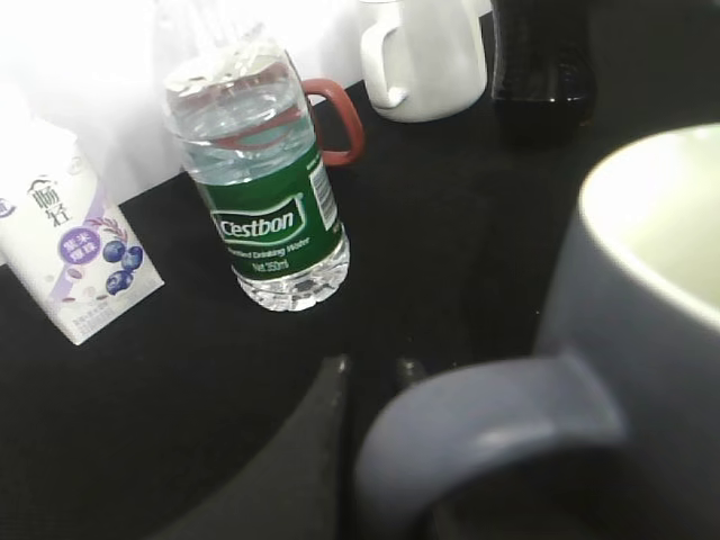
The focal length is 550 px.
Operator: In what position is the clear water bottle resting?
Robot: The water bottle is standing upright.
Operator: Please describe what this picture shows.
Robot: The picture shows a dark surface holding a white carton with blueberry artwork, a Cestbon water bottle with a green label, a white mug, a red handle behind the bottle and a dark object at the back, with a large greyish mug close to the camera at the right.
Operator: How big is the depth gap between the white mug at <422, 55> and point <546, 93>?
Robot: 0.065 meters
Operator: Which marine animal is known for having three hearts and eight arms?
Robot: The octopus
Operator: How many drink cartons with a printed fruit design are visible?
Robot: One carton
